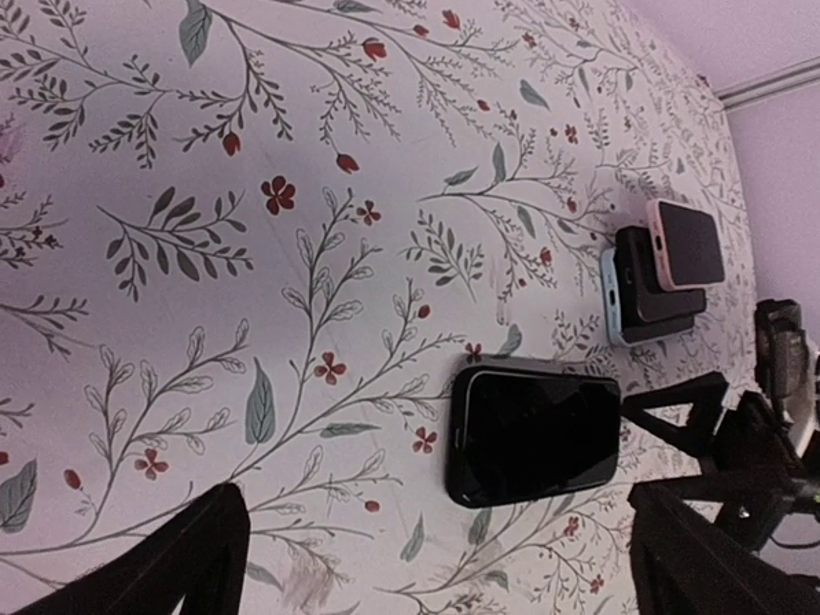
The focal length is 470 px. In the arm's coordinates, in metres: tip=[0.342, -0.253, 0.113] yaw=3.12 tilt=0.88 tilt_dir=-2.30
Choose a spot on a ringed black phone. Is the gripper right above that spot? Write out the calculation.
Ringed black phone: at (532, 435)
Spot straight below the gripper: (274, 442)
Error right in the image ≈ 0.142 m
Error up in the image ≈ -0.008 m
Image right, in the arm's axes = (cos(yaw), sin(yaw)) = (cos(3.12), sin(3.12)) = (-1.000, 0.022)
Image up, in the arm's axes = (-sin(yaw), cos(yaw)) = (-0.022, -1.000)
Move = error right · image right + error up · image up = 0.142 · (-1.000, 0.022) + (-0.008) · (-0.022, -1.000) = (-0.142, 0.011) m
Goal = tip + move = (0.342, -0.253) + (-0.142, 0.011) = (0.200, -0.242) m
Distance to move = √((-0.142)² + 0.011²) = 0.142 m
Lined up (within 0.02 m)? 0.142 ≥ 0.02, so no
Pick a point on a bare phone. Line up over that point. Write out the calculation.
Bare phone: at (688, 254)
Spot straight below the gripper: (274, 442)
Error right in the image ≈ 0.320 m
Error up in the image ≈ 0.119 m
Image right, in the arm's axes = (cos(yaw), sin(yaw)) = (cos(3.12), sin(3.12)) = (-1.000, 0.022)
Image up, in the arm's axes = (-sin(yaw), cos(yaw)) = (-0.022, -1.000)
Move = error right · image right + error up · image up = 0.320 · (-1.000, 0.022) + 0.119 · (-0.022, -1.000) = (-0.323, -0.112) m
Goal = tip + move = (0.342, -0.253) + (-0.323, -0.112) = (0.019, -0.365) m
Distance to move = √((-0.323)² + (-0.112)²) = 0.342 m
Lined up before the move (within 0.02 m)? 0.342 ≥ 0.02, so no
